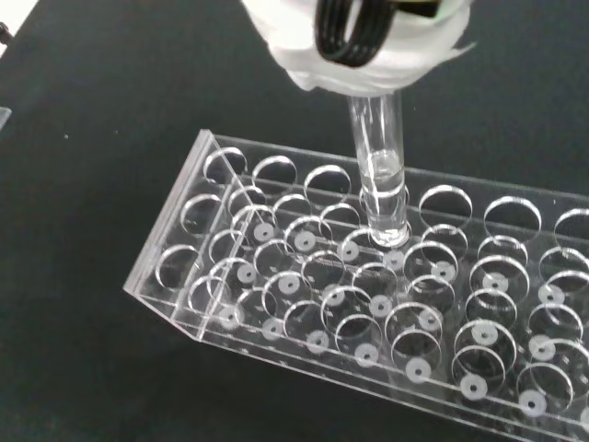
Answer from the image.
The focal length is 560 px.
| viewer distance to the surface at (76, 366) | 292mm |
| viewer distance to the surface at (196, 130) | 350mm |
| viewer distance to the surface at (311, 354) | 266mm |
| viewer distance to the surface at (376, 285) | 272mm |
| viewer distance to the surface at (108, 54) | 400mm |
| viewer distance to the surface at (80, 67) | 400mm |
